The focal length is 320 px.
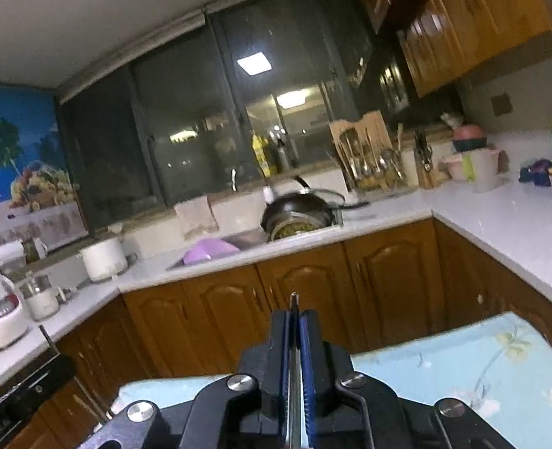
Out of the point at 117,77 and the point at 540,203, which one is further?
the point at 117,77

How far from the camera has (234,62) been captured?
1677 millimetres

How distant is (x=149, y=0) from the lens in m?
1.374

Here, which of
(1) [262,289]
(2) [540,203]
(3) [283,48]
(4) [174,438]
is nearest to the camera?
(4) [174,438]

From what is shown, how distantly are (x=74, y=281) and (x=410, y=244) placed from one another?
5.509 feet

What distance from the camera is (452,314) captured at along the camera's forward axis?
970mm

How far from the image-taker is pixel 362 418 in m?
0.063

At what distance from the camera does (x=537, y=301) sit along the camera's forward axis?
1.342 ft

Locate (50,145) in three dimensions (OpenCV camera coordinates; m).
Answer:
(-1.537, -0.542, 1.751)

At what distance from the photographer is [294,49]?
5.303ft

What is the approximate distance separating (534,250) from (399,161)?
0.921m

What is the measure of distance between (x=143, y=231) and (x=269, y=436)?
191.6cm

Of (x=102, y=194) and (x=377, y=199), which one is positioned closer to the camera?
(x=377, y=199)

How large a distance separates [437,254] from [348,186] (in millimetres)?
510

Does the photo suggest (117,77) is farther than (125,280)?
Yes

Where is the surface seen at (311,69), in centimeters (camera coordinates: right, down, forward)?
(19.1, -85.7, 162.1)

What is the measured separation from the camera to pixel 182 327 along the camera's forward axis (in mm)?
1261

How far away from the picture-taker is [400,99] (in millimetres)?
1538

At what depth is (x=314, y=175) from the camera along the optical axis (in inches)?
60.55

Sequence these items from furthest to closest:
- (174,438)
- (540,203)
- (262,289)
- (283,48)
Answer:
(283,48) → (262,289) → (540,203) → (174,438)

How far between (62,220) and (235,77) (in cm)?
139.1

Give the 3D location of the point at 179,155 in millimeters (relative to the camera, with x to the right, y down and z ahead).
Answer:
(-567, -408, 1807)

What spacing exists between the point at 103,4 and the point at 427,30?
159.2 centimetres
